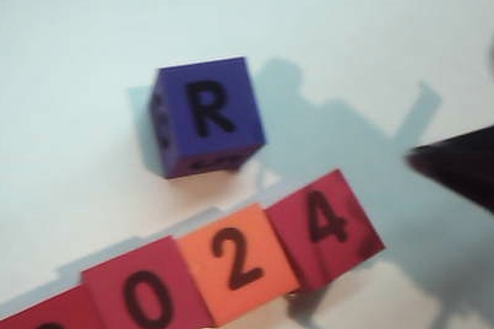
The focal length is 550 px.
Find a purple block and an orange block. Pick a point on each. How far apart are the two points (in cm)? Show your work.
Purple block: at (201, 106), depth ≈ 29.8 cm
Orange block: at (237, 262), depth ≈ 28.9 cm
Difference in the image plane ≈ 8.5 cm
Depth difference = 29.8 - 28.9 = 0.9 cm
Distance = √(difference in the image plane² + depth difference²) = √(8.5² + 0.9²) = 8.5 cm
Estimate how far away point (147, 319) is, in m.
0.276
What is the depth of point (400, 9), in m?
0.388
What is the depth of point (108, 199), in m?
0.332
